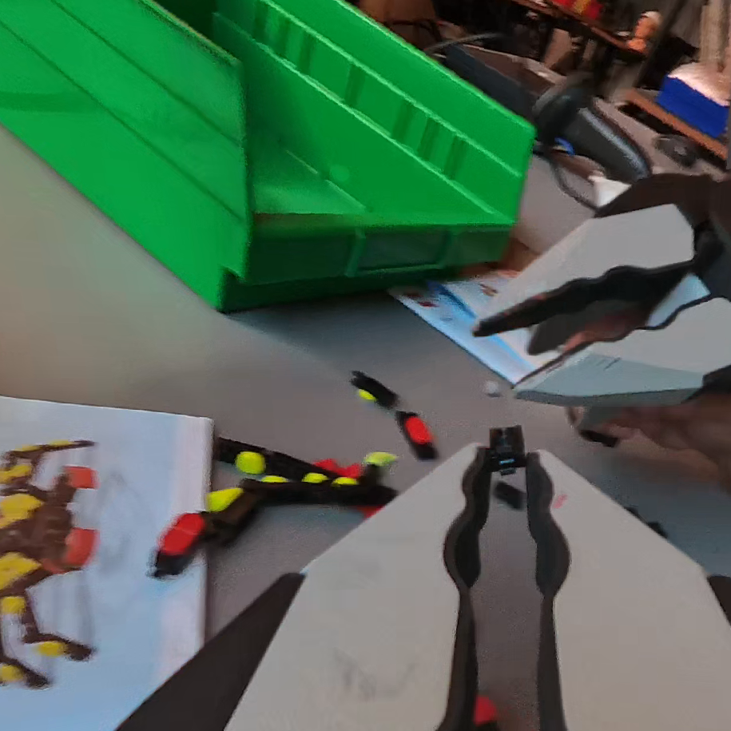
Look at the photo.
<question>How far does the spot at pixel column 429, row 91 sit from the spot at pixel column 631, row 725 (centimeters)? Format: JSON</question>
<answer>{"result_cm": 44.7}</answer>
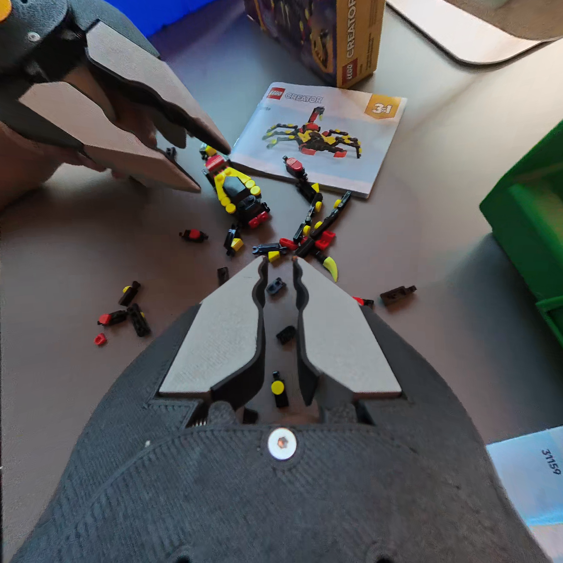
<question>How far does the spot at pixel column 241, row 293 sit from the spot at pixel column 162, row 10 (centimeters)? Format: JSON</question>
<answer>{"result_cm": 44.1}</answer>
